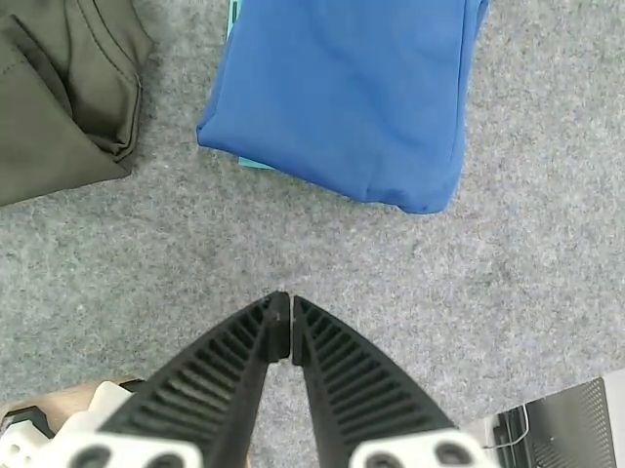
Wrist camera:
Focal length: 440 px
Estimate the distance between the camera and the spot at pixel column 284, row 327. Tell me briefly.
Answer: Around 12.7 cm.
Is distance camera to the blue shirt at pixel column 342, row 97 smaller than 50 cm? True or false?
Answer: True.
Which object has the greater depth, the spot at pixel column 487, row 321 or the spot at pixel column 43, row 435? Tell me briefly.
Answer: The spot at pixel column 487, row 321, by depth.
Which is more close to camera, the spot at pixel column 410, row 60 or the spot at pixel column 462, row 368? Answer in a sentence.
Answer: That's the spot at pixel column 410, row 60.
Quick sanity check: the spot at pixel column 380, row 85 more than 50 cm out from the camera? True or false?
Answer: False.
